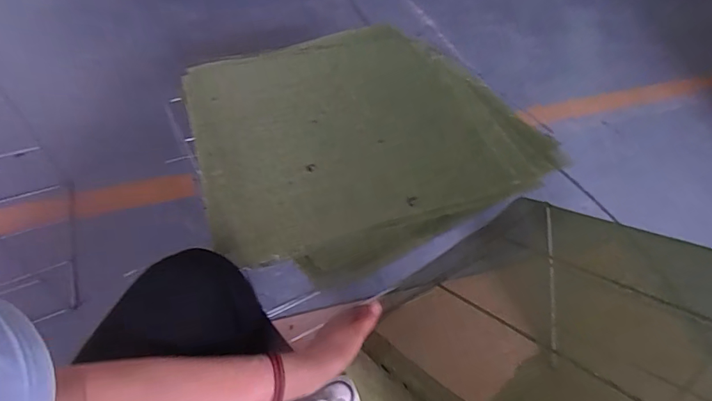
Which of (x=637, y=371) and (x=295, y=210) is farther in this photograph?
(x=637, y=371)

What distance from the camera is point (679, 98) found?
1548 mm

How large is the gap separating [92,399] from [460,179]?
1.651 ft

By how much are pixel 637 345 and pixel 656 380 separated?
0.056 meters

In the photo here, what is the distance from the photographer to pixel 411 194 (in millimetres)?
601

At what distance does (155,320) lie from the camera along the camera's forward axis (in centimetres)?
45.5

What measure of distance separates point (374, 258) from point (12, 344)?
37.1 centimetres

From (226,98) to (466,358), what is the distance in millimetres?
703

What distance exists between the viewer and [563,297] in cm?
75.4

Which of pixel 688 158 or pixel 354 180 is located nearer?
pixel 354 180

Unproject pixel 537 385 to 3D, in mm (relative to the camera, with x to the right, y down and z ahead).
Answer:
(347, 354, 799)

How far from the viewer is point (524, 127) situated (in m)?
0.713

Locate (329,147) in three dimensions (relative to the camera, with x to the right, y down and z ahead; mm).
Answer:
(-40, -82, 650)

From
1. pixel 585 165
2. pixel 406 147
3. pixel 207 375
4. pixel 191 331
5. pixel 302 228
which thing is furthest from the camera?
pixel 585 165

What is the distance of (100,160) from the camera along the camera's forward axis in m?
1.185

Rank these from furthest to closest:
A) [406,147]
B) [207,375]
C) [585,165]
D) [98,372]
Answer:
[585,165], [406,147], [207,375], [98,372]

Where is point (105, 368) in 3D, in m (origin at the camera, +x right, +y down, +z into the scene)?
(-0.205, 0.137, 0.348)

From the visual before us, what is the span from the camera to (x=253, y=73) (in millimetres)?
780

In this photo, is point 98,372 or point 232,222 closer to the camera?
point 98,372

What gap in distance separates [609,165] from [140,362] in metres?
1.344

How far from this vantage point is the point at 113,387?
336 millimetres

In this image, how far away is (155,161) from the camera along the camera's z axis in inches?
47.05

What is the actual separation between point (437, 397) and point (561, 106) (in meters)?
1.408
